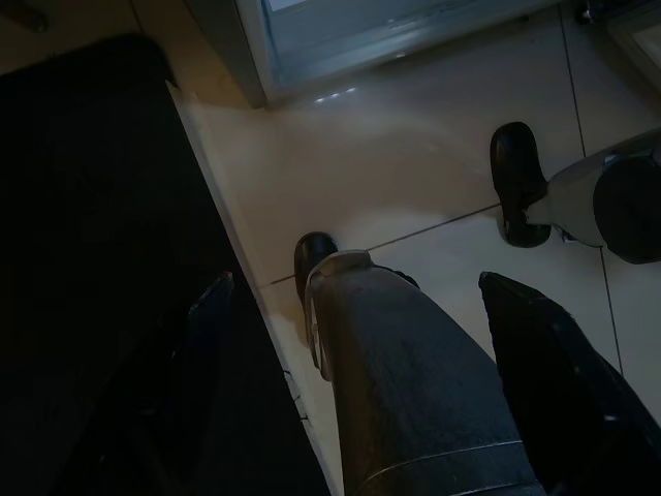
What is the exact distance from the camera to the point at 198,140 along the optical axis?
1.863ft

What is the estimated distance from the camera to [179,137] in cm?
56.1

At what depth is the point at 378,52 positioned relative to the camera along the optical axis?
494mm

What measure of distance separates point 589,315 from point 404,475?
69.9 centimetres

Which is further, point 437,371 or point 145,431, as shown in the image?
point 437,371

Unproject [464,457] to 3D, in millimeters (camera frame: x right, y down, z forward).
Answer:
(35, 57, 111)

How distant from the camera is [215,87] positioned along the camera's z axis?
56.0 centimetres

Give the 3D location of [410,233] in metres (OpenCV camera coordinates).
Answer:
(0.117, -0.021, 0.628)

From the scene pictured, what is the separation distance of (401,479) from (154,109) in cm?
57.0

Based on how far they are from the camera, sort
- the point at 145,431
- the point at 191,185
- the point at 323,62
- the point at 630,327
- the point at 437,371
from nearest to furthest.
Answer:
1. the point at 145,431
2. the point at 437,371
3. the point at 323,62
4. the point at 191,185
5. the point at 630,327

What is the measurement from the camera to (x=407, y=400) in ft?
0.443

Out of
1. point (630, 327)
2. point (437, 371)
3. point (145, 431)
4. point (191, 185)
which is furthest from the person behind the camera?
point (630, 327)

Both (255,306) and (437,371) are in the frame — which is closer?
(437,371)

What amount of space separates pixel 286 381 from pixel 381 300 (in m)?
0.475

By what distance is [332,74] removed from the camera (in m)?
0.502

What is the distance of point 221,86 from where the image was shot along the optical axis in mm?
561

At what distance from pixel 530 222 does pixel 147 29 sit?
0.596 m

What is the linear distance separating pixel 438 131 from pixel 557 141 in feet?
0.616

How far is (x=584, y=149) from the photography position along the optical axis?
63.0 cm

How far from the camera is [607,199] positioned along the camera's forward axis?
1.128 ft

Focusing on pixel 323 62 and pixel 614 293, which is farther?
pixel 614 293

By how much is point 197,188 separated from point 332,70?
243 mm

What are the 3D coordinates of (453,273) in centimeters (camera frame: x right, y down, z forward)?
(18.9, 4.2, 64.6)
